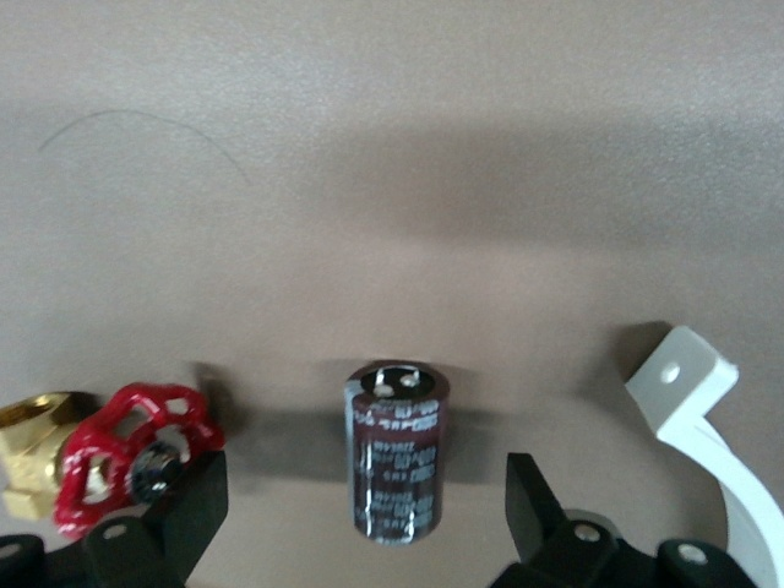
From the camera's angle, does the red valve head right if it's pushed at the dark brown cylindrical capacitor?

Yes.

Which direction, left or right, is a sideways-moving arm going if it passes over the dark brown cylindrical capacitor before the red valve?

Left.

